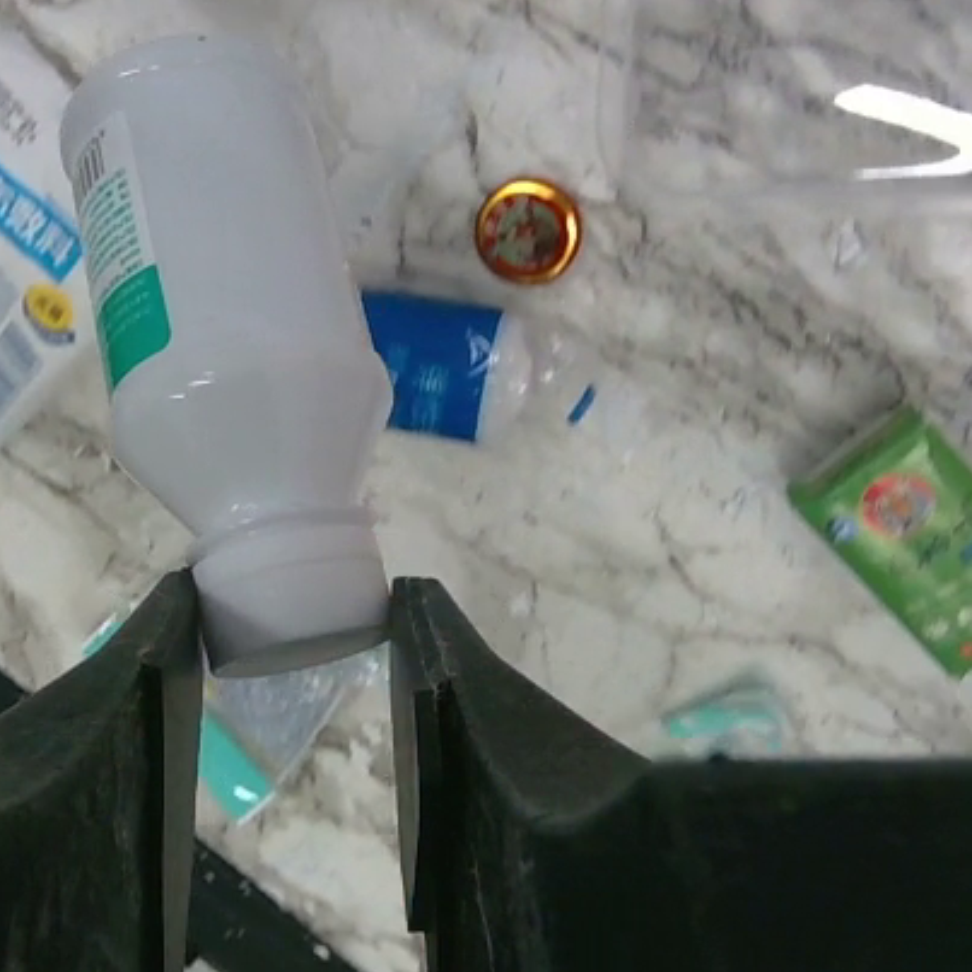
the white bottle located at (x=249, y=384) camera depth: 13 centimetres.
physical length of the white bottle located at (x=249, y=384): 10 centimetres.
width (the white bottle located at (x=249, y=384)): 4 centimetres.
